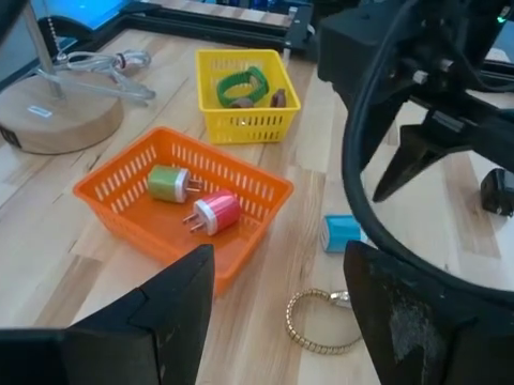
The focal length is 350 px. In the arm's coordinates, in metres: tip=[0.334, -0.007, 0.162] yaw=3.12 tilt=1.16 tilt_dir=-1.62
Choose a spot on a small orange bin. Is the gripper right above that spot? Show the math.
Small orange bin: pixel (112, 194)
Spot straight below the gripper: below the picture
Error right in the picture ≈ -0.130 m
Error up in the picture ≈ 0.164 m
Picture right, in the arm's axes = (cos(yaw), sin(yaw)) = (cos(3.12), sin(3.12)) = (-1.000, 0.022)
Picture up, in the arm's axes = (-sin(yaw), cos(yaw)) = (-0.022, -1.000)
Move = error right · picture right + error up · picture up = -0.130 · (-1.000, 0.022) + 0.164 · (-0.022, -1.000) = (0.126, -0.167) m
New position = tip + move = (0.334, -0.007) + (0.126, -0.167) = (0.460, -0.174) m
Distance to move = √(0.126² + (-0.167)²) = 0.209 m
Lined up (within 0.02 m)? 0.209 ≥ 0.02, so no
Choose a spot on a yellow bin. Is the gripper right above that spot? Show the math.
Yellow bin: pixel (257, 124)
Spot straight below the gripper: below the picture
Error right in the picture ≈ 0.004 m
Error up in the picture ≈ 0.284 m
Picture right, in the arm's axes = (cos(yaw), sin(yaw)) = (cos(3.12), sin(3.12)) = (-1.000, 0.022)
Picture up, in the arm's axes = (-sin(yaw), cos(yaw)) = (-0.022, -1.000)
Move = error right · picture right + error up · picture up = 0.004 · (-1.000, 0.022) + 0.284 · (-0.022, -1.000) = (-0.010, -0.284) m
New position = tip + move = (0.334, -0.007) + (-0.010, -0.284) = (0.324, -0.291) m
Distance to move = √((-0.010)² + (-0.284)²) = 0.284 m
Lined up (within 0.02 m)? 0.284 ≥ 0.02, so no
